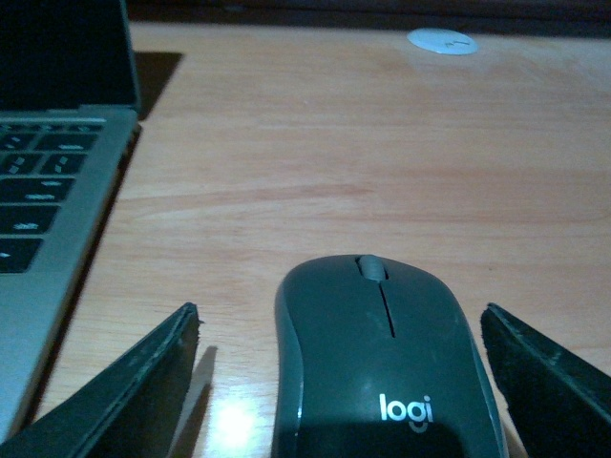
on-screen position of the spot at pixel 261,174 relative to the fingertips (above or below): above
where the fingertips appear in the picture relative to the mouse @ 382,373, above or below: above
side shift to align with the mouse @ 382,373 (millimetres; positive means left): -10
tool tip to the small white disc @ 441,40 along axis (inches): 13.8
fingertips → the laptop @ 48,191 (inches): 5.6
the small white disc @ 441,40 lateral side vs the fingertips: right
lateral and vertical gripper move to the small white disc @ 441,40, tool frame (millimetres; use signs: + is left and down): (-127, -48)
